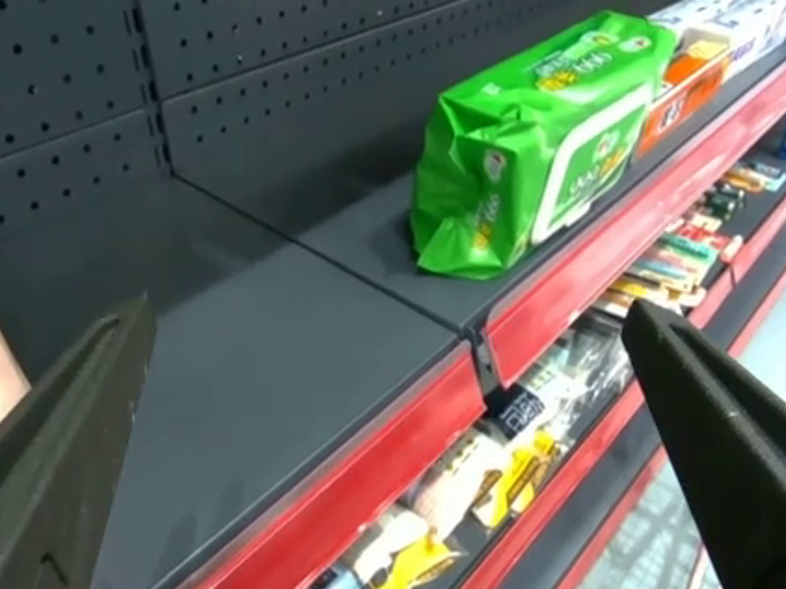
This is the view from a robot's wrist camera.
If the shelved tissue pack were pushed directly toward the centre of the photo, which way would it move in the image, left or right?
Answer:
left
If a hook dragged the shelved tissue pack horizontally until it lined up with the picture's centre, would it move right or left?
Answer:
left
